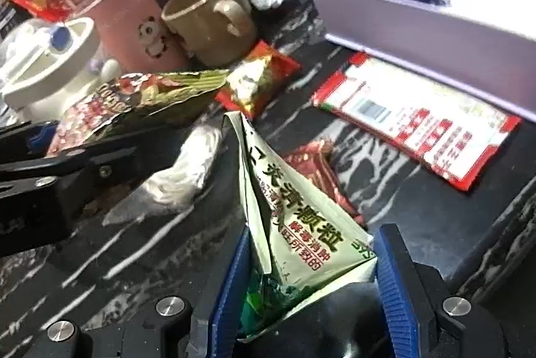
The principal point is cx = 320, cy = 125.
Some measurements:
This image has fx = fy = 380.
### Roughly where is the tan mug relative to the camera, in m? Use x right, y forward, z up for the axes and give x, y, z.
(-0.096, 0.330, 0.110)

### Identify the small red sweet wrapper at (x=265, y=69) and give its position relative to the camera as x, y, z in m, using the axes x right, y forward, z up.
(-0.039, 0.298, 0.050)

